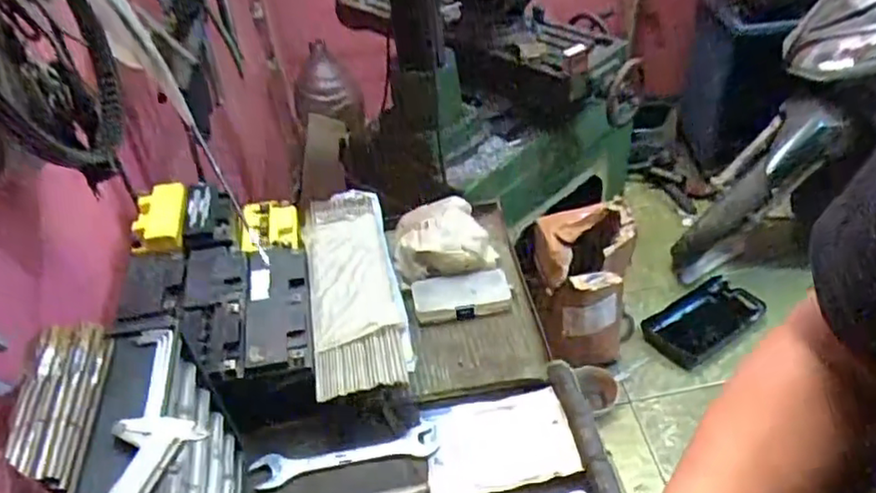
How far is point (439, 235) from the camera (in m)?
0.920
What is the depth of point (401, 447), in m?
0.736
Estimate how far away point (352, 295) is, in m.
0.834
